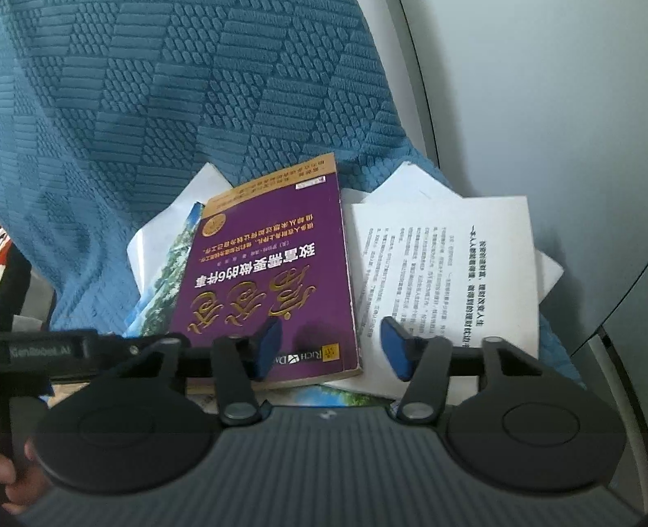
The camera depth at the surface at <179, 136> is 10.6 inches.
The distance between the lens and the surface at <243, 57> is 8.8 inches.
Between the surface at <505, 438> and the surface at <434, 30>, the one more in the foreground is the surface at <505, 438>.
Ranking the surface at <298, 100> and the surface at <207, 203> by depth, the farther comes out as the surface at <207, 203>.
Along the camera's viewing axis, the surface at <418, 382> is 2.7 inches out.
